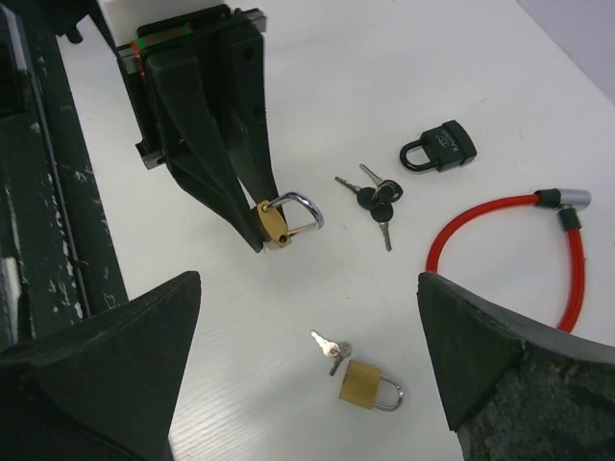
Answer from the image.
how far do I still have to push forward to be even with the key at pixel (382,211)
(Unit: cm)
Approximately 21.4 centimetres.
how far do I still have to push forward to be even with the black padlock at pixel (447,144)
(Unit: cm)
Approximately 29.2 centimetres.
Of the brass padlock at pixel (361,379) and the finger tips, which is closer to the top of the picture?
The finger tips are closer to the top edge than the brass padlock at pixel (361,379).
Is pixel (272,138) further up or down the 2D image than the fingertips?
In the 2D image, pixel (272,138) appears further up.
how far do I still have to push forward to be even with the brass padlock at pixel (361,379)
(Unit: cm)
Approximately 3.9 centimetres.
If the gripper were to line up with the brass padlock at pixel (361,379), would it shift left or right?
Hmm, right.
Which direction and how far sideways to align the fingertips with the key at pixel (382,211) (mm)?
It's 82 millimetres to the right.
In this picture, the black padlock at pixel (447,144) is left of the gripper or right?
It's right for the black padlock at pixel (447,144).
